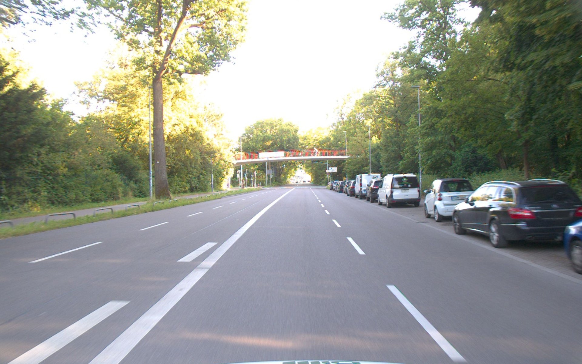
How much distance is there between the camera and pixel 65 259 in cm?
940

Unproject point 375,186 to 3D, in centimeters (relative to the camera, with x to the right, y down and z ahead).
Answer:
(549, 48, 3381)

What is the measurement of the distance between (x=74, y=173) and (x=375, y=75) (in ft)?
106

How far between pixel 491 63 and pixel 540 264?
9.34 metres

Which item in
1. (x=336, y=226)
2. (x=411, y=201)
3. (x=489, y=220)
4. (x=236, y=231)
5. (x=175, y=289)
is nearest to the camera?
(x=175, y=289)

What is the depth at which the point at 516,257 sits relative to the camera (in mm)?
9860

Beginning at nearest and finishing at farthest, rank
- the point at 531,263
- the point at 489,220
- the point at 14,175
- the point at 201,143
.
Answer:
1. the point at 531,263
2. the point at 489,220
3. the point at 14,175
4. the point at 201,143

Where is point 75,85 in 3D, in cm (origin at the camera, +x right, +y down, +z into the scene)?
(-2101, -855, 4668)

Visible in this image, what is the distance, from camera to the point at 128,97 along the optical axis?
4588 cm

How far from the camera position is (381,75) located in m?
50.8

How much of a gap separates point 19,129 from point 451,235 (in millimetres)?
16555

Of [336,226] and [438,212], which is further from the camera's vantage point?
[438,212]

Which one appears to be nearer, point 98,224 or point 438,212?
point 98,224

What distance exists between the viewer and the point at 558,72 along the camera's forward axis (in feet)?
52.0

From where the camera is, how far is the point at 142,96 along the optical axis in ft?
148

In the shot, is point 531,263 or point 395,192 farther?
point 395,192

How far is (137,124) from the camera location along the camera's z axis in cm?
4135

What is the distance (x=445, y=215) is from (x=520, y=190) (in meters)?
7.46

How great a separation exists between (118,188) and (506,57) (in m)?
27.4

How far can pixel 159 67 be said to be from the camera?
108 ft

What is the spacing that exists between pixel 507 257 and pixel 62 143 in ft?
77.3

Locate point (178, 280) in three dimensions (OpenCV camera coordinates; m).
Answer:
(-1.78, 1.47, 7.43)

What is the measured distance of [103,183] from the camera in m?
32.9
